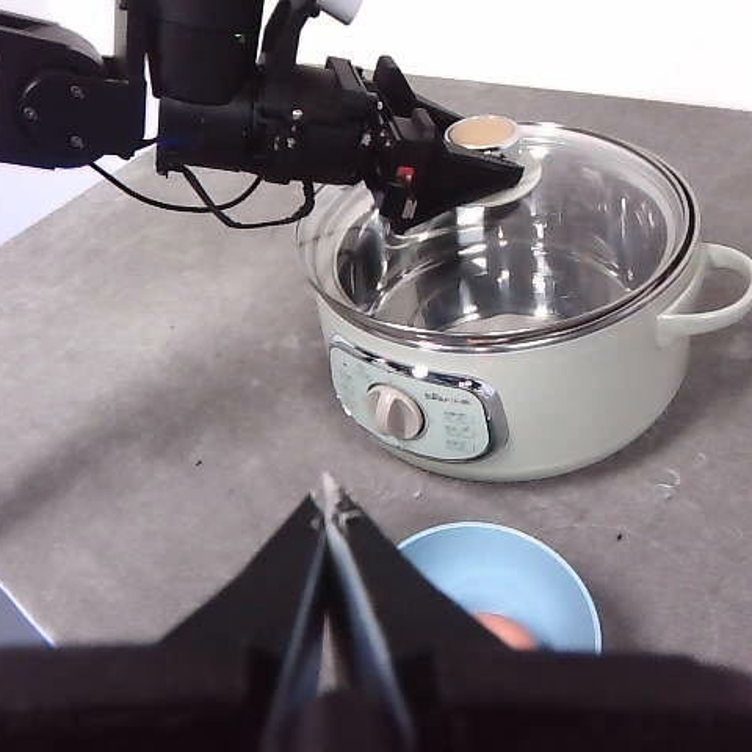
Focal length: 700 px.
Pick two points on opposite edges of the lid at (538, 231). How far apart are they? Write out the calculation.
Physical span ≈ 22.6 cm
Opposite edges: (326, 300), (684, 185)
Span in the image = √((684 - 326)² + (300 - 185)²) = 376 px
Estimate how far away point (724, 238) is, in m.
0.590
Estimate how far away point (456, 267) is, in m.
0.539
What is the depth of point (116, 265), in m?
0.779
